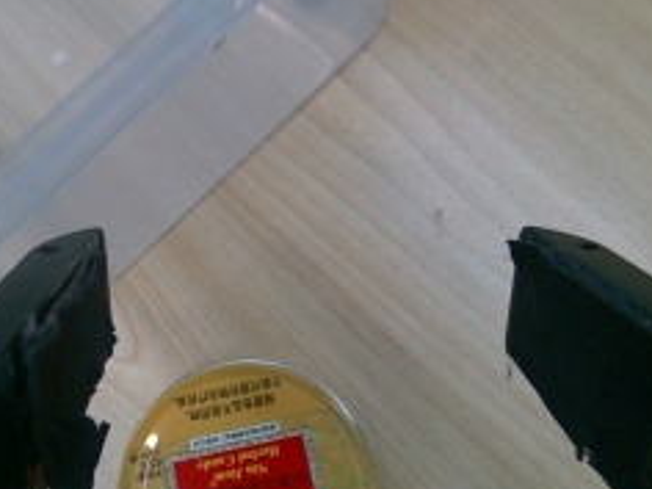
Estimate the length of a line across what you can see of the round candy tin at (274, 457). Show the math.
True span ≈ 6.5 cm
Edge pixels: (125, 457), (368, 457)
Apparent span = 368 − 125 = 243 px
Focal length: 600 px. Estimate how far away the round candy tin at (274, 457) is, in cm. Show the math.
Distance from the camera = focal length × true span / apparent span = 600 × 6.5 / 243 = 16.0 cm
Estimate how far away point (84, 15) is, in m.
0.22
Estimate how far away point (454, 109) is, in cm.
20.6
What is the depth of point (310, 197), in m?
0.20
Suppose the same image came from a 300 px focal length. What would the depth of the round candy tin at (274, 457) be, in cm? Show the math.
Distance from the camera = focal length × true span / apparent span = 300 × 6.5 / 243 = 8.0 cm
